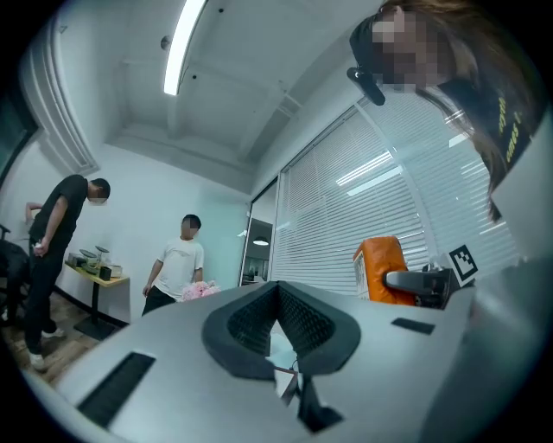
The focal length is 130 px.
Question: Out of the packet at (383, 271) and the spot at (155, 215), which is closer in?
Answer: Should be the packet at (383, 271).

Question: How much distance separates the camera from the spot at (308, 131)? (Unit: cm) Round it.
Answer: Around 133 cm.

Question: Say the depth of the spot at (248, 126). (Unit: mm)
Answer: It's roughly 2129 mm from the lens.

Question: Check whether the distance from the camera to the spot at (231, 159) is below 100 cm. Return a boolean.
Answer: False

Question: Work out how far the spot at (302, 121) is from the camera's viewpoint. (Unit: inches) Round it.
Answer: Roughly 61 in from the viewpoint.

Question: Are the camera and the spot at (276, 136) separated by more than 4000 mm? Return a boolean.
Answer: False

